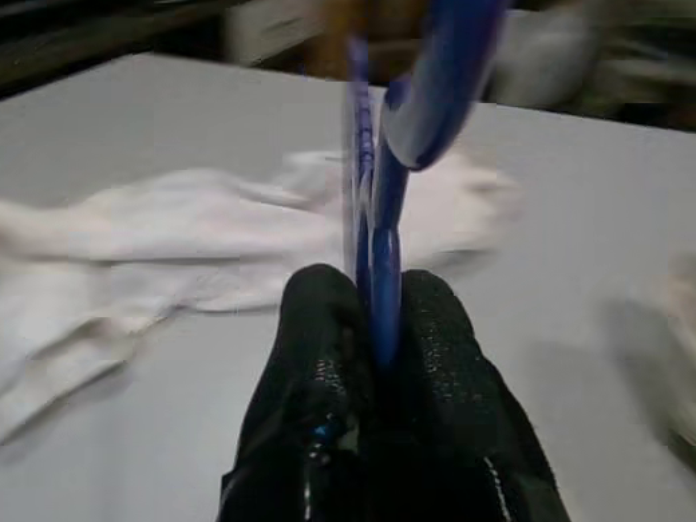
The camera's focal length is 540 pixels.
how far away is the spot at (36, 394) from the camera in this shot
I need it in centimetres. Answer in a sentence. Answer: The estimated depth of the spot at (36, 394) from the camera is 28 cm.
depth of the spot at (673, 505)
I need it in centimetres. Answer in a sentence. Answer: The spot at (673, 505) is at a depth of 23 cm.
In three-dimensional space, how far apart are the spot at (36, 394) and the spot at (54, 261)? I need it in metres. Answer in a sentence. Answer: The distance from the spot at (36, 394) to the spot at (54, 261) is 0.10 m.
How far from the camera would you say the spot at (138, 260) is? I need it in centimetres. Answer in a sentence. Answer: Relative to the camera, the spot at (138, 260) sits at a depth of 35 cm.
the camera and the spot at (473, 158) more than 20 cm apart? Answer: yes
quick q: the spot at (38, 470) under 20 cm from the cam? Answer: no
